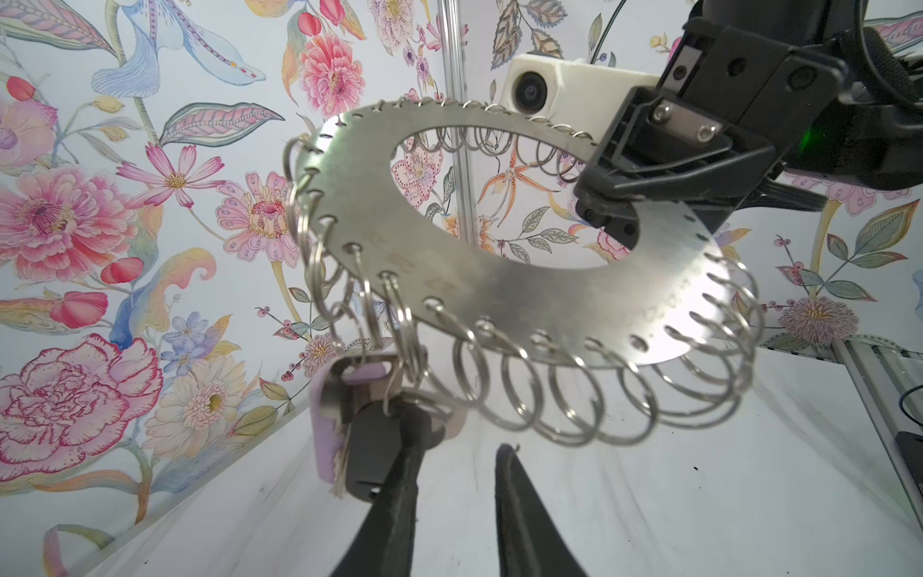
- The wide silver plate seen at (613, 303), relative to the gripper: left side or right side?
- The wide silver plate seen at (613, 303) is positioned to the gripper's right.
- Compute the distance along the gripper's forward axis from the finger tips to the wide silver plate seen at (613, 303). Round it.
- For the fingertips to be even with the wide silver plate seen at (613, 303), the arm must advance 1 cm.
